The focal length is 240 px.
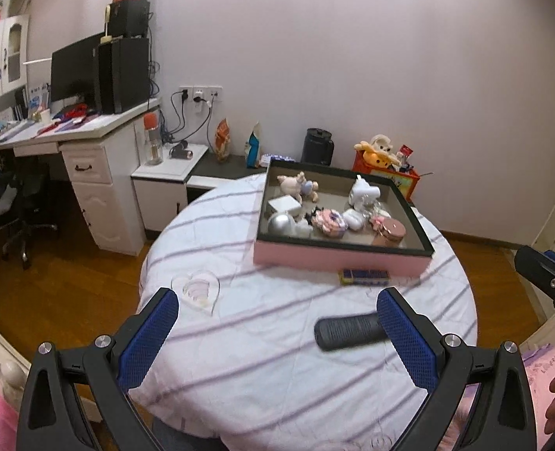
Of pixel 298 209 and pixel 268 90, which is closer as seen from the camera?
pixel 298 209

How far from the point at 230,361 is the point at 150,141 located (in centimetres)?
109.2

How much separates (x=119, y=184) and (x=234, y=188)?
2.530 ft

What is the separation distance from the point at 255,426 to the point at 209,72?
1.350m

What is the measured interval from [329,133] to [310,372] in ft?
3.776

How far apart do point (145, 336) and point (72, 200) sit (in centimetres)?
208.7

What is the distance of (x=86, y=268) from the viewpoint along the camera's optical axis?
102.9 centimetres

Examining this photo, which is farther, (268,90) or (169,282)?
(268,90)

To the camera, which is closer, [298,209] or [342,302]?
[342,302]

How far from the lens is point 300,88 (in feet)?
3.537

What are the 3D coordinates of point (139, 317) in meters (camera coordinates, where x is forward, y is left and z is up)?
(0.080, 0.055, -0.037)

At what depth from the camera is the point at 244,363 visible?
0.745 feet

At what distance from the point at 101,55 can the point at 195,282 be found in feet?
3.654

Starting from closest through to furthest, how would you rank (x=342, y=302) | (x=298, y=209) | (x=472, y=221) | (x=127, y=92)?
1. (x=342, y=302)
2. (x=298, y=209)
3. (x=127, y=92)
4. (x=472, y=221)

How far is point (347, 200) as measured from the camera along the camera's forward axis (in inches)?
19.72

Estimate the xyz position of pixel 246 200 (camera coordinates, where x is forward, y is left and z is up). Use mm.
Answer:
(456, 58, 47)

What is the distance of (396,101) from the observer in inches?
41.91

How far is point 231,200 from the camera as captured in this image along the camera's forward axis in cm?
45.1

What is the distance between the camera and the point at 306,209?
0.456m

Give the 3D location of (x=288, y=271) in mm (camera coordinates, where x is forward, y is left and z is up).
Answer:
(338, -16, -65)

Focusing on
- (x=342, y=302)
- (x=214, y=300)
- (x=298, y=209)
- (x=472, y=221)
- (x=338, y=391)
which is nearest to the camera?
(x=338, y=391)

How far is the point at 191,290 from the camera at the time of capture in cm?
28.8

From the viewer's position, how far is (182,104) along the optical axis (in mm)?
1131
